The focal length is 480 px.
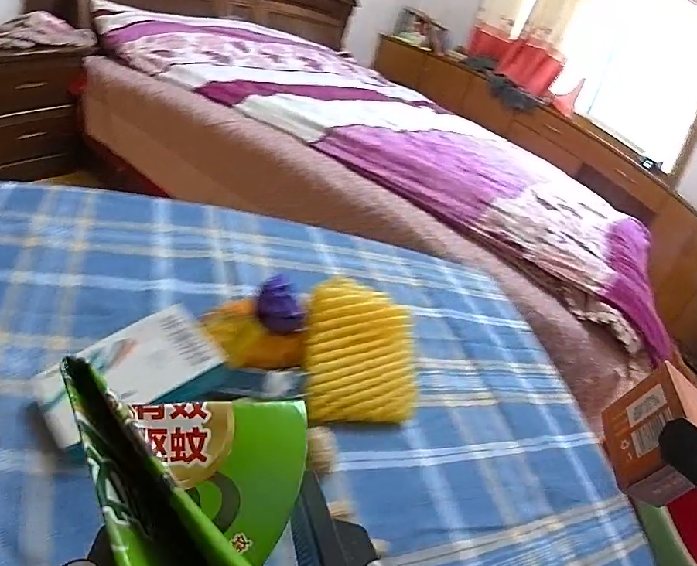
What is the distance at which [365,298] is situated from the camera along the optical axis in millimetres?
305

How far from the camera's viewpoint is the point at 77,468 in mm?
183

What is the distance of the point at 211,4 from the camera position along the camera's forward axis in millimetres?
1934

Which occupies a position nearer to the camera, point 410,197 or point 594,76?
point 410,197

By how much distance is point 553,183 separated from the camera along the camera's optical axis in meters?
1.715

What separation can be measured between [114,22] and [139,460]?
192.8 centimetres

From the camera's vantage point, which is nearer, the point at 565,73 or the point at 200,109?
the point at 200,109

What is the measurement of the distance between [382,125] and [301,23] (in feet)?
5.002

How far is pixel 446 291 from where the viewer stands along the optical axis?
47.9cm

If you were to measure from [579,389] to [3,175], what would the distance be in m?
1.803

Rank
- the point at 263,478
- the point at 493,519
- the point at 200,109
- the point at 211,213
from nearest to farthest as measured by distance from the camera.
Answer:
the point at 263,478 < the point at 493,519 < the point at 211,213 < the point at 200,109

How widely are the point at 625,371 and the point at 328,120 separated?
0.903 m

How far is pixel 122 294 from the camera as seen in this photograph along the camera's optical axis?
0.297 metres

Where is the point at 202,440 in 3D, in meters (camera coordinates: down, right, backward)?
(0.036, -0.033, -0.100)

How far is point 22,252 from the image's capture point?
292 millimetres

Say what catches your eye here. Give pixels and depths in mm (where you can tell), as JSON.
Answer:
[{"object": "flattened green mosquito-coil box", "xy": [191, 485]}, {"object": "blue plaid table", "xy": [13, 284], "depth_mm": 261}]

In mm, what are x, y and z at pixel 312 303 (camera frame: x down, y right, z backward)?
(12, -22, -287)

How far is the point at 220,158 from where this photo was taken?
1.159 metres
